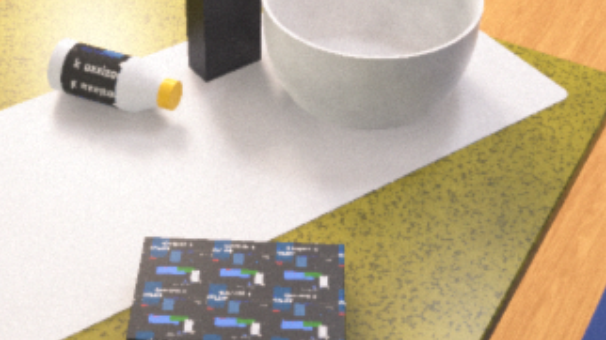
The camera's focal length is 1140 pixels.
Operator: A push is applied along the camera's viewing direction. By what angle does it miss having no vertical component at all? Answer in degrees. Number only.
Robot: 42
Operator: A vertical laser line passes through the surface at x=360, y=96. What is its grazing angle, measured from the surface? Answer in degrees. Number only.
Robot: 9
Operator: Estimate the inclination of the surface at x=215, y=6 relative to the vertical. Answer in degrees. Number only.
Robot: 0
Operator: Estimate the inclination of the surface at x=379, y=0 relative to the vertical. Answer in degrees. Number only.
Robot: 18
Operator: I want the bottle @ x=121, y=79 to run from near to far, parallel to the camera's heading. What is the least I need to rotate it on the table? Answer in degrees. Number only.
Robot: 70
